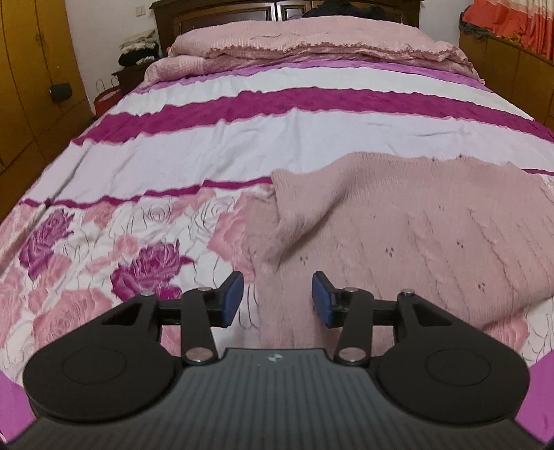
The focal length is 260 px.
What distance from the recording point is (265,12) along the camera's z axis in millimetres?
1436

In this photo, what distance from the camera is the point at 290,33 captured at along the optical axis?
3.331ft

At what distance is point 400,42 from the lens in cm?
91.2

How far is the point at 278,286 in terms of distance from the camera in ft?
0.637

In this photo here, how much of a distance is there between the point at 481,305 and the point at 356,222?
0.470 ft

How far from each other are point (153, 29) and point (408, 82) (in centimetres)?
194.9

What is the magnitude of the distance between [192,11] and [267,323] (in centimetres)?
213.1

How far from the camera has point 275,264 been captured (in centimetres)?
20.8

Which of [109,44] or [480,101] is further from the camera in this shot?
[109,44]

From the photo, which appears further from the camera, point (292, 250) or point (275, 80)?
point (275, 80)

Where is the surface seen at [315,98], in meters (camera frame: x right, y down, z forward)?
(0.085, -0.261, 0.526)

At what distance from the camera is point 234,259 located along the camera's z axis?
22.6cm

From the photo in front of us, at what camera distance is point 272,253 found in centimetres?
21.2

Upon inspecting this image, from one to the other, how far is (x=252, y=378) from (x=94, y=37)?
2.695 meters

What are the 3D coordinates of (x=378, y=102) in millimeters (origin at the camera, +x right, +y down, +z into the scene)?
(226, -253, 505)

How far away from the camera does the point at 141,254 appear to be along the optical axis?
0.787 ft

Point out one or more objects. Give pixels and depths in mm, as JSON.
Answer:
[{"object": "pink quilt", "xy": [312, 38], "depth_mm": 878}, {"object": "big bed", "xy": [242, 145], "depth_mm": 373}, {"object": "pink knitted sweater", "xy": [416, 225], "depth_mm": 232}]

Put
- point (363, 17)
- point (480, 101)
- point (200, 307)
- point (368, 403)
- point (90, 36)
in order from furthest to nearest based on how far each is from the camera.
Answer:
1. point (90, 36)
2. point (363, 17)
3. point (480, 101)
4. point (200, 307)
5. point (368, 403)
